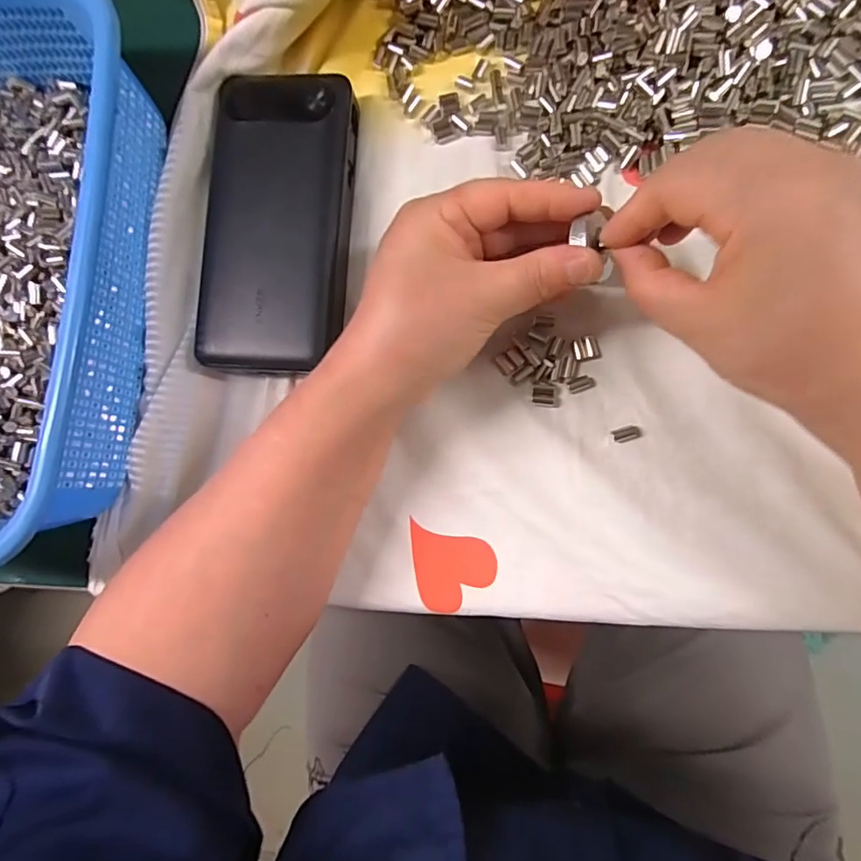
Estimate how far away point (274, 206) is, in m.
0.27
